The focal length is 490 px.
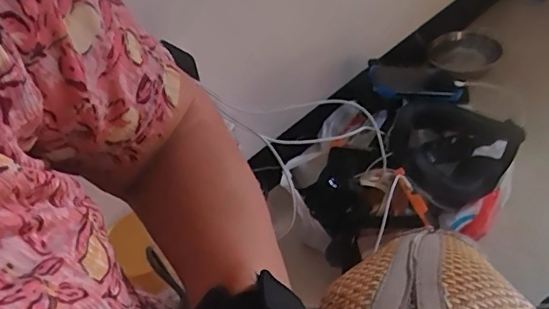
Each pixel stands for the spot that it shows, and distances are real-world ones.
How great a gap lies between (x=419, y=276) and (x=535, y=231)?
4.675 ft

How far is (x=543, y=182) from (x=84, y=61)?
148.6 cm

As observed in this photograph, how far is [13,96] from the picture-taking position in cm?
17.4

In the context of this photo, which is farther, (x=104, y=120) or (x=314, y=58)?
(x=314, y=58)

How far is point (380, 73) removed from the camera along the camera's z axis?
88.9 cm

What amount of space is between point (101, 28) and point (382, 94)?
2.234 ft

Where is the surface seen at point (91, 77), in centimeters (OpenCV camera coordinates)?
(-8.1, -3.4, 21.8)

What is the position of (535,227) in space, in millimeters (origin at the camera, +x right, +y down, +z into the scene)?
(806, 226, 1514)

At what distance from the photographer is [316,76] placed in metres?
1.037

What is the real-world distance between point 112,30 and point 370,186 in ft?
1.962

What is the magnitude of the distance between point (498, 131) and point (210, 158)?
638 millimetres

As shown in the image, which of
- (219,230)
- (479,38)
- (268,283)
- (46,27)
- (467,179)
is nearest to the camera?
(46,27)

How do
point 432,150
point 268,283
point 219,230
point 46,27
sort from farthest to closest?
point 432,150
point 219,230
point 268,283
point 46,27

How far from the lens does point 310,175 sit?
0.900m

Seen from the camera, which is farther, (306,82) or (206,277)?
(306,82)

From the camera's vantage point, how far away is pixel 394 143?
2.655ft

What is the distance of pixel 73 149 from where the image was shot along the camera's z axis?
24.0 centimetres

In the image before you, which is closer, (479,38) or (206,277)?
(206,277)

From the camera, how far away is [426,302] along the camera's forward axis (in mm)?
270

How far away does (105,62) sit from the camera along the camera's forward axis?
8.82 inches

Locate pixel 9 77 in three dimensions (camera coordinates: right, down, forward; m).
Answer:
(-0.092, -0.027, 0.170)

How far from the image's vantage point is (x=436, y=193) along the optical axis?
2.499 ft

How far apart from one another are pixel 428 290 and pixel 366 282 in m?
0.041
